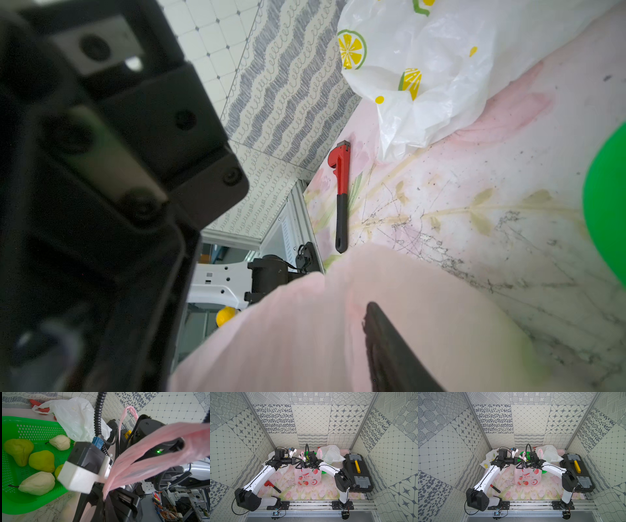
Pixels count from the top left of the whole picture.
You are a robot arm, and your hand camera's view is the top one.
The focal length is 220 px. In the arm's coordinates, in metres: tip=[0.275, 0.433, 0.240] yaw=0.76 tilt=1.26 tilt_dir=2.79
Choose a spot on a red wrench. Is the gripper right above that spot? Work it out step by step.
Red wrench: at (341, 190)
Going straight down, the gripper lands at: (505, 331)
Error right in the image ≈ -0.184 m
Error up in the image ≈ 0.237 m
Image right, in the arm's axes = (cos(yaw), sin(yaw)) = (cos(0.76), sin(0.76)) = (0.725, 0.689)
Image up, in the arm's axes = (-sin(yaw), cos(yaw)) = (-0.689, 0.725)
Move = error right * image right + error up * image up = -0.184 * (0.725, 0.689) + 0.237 * (-0.689, 0.725) = (-0.297, 0.045) m
Goal = tip + move = (0.275, 0.433) + (-0.297, 0.045) = (-0.022, 0.478) m
Length of the move = sqrt((-0.297)^2 + 0.045^2) = 0.300 m
Lined up (within 0.02 m)? 0.300 >= 0.02, so no
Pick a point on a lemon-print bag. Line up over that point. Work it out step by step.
Lemon-print bag: at (423, 67)
Going straight down, the gripper lands at: (505, 331)
Error right in the image ≈ 0.039 m, after correcting for the viewing angle (in raw pixels, the point is left of the landing spot)
Error up in the image ≈ 0.290 m
Image right, in the arm's axes = (cos(yaw), sin(yaw)) = (cos(0.76), sin(0.76)) = (0.725, 0.689)
Image up, in the arm's axes = (-sin(yaw), cos(yaw)) = (-0.689, 0.725)
Move = error right * image right + error up * image up = 0.039 * (0.725, 0.689) + 0.290 * (-0.689, 0.725) = (-0.172, 0.237) m
Goal = tip + move = (0.275, 0.433) + (-0.172, 0.237) = (0.103, 0.670) m
Length of the move = sqrt((-0.172)^2 + 0.237^2) = 0.293 m
Lined up to begin with (within 0.02 m)? 0.293 >= 0.02, so no
